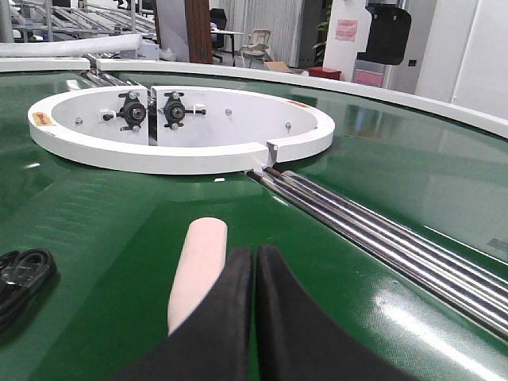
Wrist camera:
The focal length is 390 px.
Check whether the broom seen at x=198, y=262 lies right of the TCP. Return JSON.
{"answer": false}

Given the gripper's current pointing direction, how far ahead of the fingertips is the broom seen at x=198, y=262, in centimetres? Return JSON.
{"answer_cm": 17.4}

